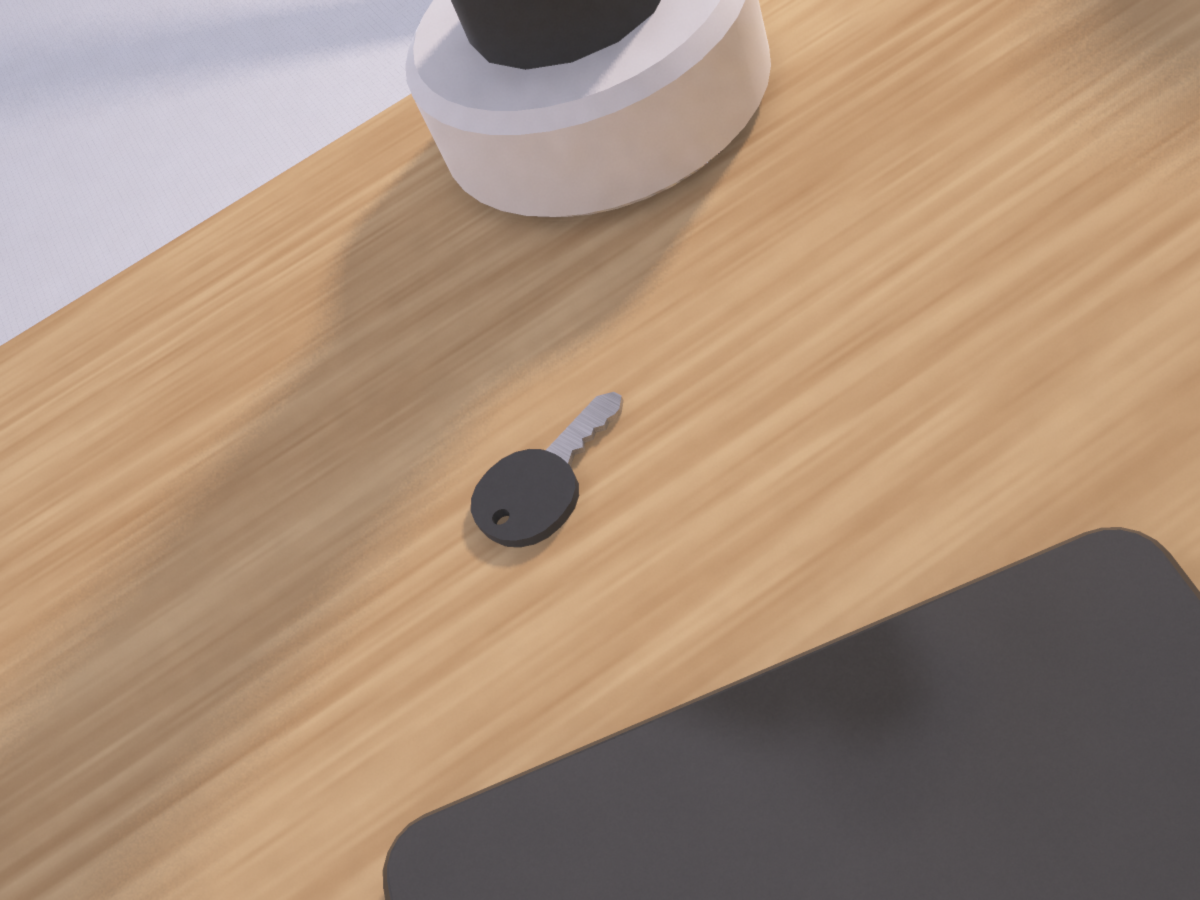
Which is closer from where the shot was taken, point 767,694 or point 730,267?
point 767,694

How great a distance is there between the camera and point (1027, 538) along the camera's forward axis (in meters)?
0.230

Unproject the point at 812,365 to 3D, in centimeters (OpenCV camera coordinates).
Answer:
(4.6, -1.8, 27.0)

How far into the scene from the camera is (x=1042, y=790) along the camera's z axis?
19.4 cm

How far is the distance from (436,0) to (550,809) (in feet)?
0.741

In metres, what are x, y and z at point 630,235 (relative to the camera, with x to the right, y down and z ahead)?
(0.008, -0.054, 0.312)

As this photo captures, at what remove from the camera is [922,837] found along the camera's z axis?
195mm

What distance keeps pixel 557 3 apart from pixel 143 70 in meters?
2.242

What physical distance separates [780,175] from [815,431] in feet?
0.268

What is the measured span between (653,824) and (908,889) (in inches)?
1.69

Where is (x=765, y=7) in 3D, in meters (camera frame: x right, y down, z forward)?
(0.047, -0.126, 0.353)

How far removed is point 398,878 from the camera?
217mm

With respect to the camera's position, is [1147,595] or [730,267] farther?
[730,267]

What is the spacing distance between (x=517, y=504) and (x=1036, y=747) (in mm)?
117

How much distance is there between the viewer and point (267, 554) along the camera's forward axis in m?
0.283

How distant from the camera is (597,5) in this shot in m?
0.294

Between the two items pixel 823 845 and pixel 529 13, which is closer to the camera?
pixel 823 845

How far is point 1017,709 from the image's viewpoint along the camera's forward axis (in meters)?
0.203

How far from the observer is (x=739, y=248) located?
0.977 ft

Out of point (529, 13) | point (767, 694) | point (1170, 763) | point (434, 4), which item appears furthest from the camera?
point (434, 4)

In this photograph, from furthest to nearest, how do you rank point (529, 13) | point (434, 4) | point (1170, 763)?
point (434, 4), point (529, 13), point (1170, 763)

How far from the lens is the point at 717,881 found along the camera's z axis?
0.200 metres

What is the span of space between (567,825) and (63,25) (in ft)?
8.823
